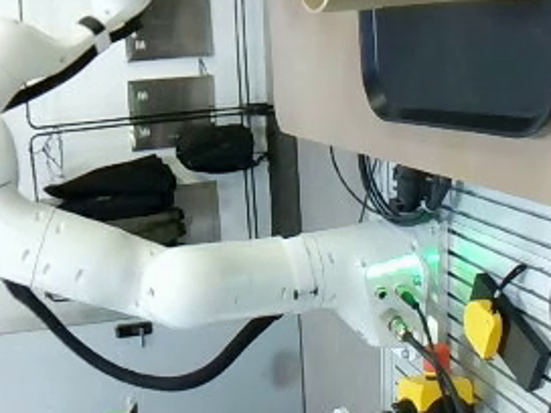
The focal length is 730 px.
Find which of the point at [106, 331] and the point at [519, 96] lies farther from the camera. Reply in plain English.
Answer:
Comparing the point at [519, 96] and the point at [106, 331], the more distant object is the point at [106, 331].
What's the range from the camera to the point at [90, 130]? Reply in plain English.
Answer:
The camera is separated from the point at [90, 130] by 413 cm.
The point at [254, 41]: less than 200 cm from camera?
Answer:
nope
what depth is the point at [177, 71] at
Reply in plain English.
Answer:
The point at [177, 71] sits 427 cm from the camera.
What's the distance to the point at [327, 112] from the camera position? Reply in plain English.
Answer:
From the viewpoint of this photo, the point at [327, 112] is 92 cm away.
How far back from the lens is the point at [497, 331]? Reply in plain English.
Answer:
The point at [497, 331] is at a depth of 79 cm.
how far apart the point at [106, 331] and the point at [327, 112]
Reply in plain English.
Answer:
The point at [106, 331] and the point at [327, 112] sit about 336 cm from each other.
